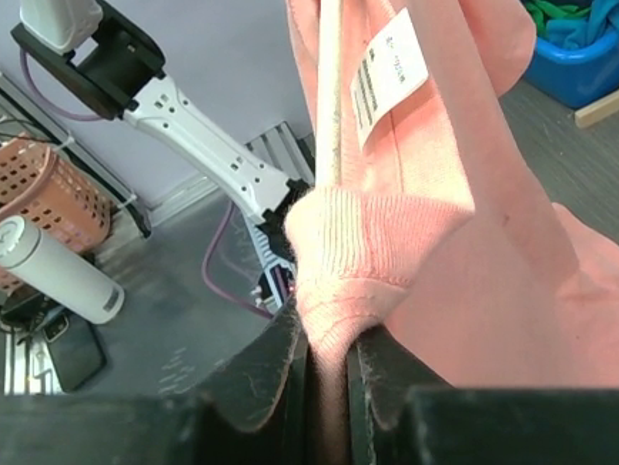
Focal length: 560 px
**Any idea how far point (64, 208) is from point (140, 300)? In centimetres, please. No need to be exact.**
20 centimetres

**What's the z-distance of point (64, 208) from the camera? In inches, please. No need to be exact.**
36 inches

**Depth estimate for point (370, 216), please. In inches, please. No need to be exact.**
5 inches

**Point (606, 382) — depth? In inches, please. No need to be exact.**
19 inches

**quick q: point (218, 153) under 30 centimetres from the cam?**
no

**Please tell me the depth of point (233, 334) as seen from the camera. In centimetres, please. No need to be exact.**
77 centimetres

